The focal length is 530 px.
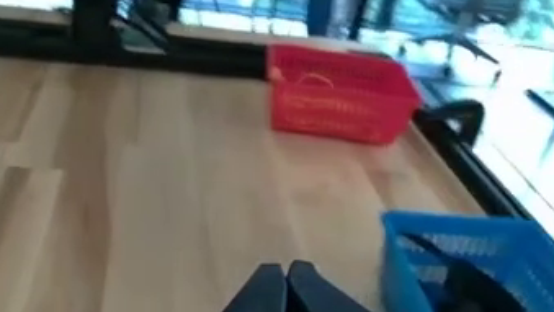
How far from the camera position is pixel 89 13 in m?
0.582

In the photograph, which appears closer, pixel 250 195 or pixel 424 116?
pixel 250 195

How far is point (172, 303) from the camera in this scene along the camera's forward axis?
0.318 meters

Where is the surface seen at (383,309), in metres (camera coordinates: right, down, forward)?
(0.069, 0.101, 0.349)

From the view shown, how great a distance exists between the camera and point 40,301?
29.9cm

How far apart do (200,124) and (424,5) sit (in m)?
3.215

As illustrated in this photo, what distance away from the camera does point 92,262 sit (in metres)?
0.335

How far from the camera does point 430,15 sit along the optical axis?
3527mm

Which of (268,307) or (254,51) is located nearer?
(268,307)

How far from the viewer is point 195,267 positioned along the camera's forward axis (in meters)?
0.350

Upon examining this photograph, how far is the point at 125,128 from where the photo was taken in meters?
0.493

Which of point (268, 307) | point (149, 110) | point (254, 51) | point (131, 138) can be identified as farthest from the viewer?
point (254, 51)

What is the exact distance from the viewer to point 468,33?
3.647 metres

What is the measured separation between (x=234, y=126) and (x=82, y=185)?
0.582 ft

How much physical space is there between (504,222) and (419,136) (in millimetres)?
241

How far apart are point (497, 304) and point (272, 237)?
0.514 ft

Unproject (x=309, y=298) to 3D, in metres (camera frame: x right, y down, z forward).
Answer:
(0.005, 0.023, 0.084)

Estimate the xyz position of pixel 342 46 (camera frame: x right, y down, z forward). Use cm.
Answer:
(9.4, -15.9, 80.1)

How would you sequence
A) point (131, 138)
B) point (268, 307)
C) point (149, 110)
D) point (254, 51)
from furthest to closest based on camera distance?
1. point (254, 51)
2. point (149, 110)
3. point (131, 138)
4. point (268, 307)

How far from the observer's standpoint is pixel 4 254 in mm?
325

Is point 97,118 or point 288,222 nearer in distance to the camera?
point 288,222

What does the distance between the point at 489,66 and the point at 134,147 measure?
354.0cm

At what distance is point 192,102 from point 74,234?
0.243m
